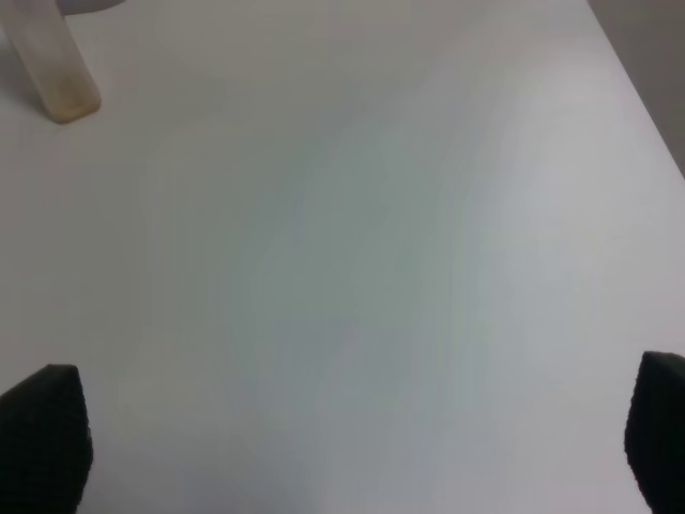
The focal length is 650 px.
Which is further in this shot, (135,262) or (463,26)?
(463,26)

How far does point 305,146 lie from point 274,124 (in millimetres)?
39

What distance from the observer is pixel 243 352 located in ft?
1.399

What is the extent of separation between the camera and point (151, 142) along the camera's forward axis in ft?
1.794

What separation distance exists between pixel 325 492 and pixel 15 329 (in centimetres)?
23.2

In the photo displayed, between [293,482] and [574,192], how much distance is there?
311mm

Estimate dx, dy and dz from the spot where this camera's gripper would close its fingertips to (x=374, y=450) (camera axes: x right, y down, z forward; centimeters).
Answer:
(1.5, 8.4, 26.7)

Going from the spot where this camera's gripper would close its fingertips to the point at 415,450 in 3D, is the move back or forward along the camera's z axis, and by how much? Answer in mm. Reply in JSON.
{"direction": "forward", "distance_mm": 267}

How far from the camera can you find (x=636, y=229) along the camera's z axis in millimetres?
494

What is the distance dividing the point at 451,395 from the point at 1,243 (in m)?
0.338

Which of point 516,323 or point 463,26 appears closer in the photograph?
point 516,323

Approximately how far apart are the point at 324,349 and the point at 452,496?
119mm

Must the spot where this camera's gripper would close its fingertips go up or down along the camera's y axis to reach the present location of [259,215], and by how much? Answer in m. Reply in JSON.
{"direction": "up", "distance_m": 0.062}

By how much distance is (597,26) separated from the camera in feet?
2.159

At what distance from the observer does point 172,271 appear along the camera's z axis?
465mm

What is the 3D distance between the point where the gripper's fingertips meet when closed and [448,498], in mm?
278

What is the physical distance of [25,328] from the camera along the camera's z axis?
43.6cm

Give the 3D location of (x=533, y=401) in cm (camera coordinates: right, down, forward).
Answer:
(11.7, 8.9, 40.8)

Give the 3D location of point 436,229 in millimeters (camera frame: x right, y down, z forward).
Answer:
(69, -21, 493)

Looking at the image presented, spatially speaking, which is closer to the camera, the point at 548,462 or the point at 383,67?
the point at 548,462

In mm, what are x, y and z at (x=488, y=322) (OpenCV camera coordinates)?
(97, 44, 442)

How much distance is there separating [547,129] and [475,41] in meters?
0.135

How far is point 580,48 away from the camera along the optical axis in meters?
0.634

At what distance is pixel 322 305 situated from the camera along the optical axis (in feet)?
1.474

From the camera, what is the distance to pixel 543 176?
0.528 meters
